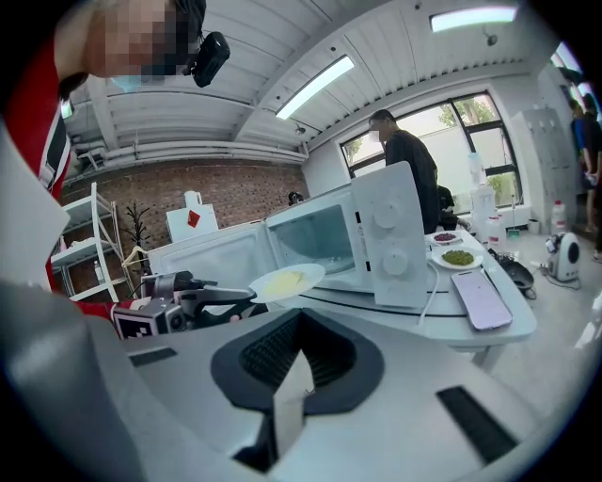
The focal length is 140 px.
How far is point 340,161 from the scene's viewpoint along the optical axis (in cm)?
262.0

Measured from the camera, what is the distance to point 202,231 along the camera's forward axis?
1325 mm

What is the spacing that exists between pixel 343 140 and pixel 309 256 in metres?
3.022

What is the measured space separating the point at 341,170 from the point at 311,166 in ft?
2.500

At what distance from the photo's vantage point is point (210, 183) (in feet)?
6.243

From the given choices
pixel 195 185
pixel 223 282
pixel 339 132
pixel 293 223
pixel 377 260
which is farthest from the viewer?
pixel 339 132

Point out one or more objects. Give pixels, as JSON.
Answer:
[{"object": "person", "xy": [422, 177]}, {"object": "plate", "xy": [287, 278]}]

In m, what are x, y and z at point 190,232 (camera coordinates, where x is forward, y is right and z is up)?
(1.241, -1.119, 0.063)

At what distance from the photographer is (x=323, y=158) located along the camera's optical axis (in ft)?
9.336

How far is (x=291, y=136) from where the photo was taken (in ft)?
8.026

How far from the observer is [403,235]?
173 mm

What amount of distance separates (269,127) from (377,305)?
109.51 inches

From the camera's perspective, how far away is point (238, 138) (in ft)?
6.206

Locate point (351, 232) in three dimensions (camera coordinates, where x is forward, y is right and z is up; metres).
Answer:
(0.265, 0.098, 0.014)

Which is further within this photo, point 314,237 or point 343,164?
point 343,164

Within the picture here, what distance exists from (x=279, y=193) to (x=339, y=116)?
190.1cm

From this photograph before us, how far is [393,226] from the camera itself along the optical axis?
0.170 m

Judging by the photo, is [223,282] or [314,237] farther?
[314,237]
